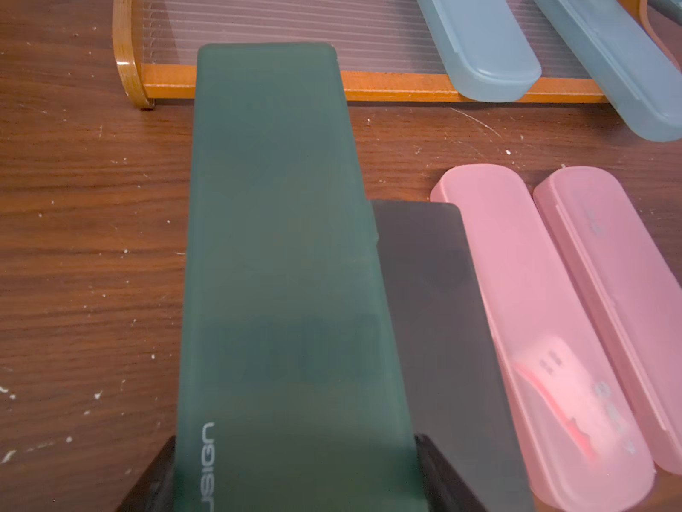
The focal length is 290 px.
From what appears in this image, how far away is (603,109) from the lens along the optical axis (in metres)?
0.352

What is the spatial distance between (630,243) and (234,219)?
0.301 meters

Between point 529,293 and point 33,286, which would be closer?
point 33,286

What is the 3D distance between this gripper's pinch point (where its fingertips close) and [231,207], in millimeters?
84

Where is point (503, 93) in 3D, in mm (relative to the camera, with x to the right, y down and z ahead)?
(130, -122, 258)

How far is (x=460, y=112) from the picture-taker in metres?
0.290

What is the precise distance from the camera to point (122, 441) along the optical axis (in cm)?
12.7

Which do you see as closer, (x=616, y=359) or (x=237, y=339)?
(x=237, y=339)

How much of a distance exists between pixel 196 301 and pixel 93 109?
19.8 centimetres

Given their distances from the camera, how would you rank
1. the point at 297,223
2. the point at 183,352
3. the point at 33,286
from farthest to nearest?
1. the point at 33,286
2. the point at 297,223
3. the point at 183,352

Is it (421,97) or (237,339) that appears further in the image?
(421,97)

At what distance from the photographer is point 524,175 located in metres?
0.279

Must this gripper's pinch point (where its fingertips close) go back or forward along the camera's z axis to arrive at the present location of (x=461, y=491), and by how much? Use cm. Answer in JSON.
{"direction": "back", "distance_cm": 2.1}

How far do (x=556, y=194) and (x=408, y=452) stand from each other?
24.9 cm

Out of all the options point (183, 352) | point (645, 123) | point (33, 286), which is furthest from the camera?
point (645, 123)

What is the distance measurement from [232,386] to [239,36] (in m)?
0.273

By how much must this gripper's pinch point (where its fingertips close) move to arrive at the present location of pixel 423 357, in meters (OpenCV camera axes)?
(0.053, -0.005, 0.067)

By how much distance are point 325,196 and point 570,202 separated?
22.9 cm

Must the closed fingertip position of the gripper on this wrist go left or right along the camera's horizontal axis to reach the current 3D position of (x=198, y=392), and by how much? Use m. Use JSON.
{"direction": "left", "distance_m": 0.033}

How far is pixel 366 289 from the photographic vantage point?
103mm

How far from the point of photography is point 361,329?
0.096m

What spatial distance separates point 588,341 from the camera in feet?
0.660

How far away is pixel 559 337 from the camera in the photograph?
0.196 meters

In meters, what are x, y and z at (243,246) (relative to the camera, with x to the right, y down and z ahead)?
(-0.036, -0.003, 0.102)

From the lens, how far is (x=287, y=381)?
3.30 inches

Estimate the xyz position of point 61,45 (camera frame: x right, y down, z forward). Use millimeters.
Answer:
(-211, -147, 207)

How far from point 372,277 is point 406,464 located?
2.14 inches
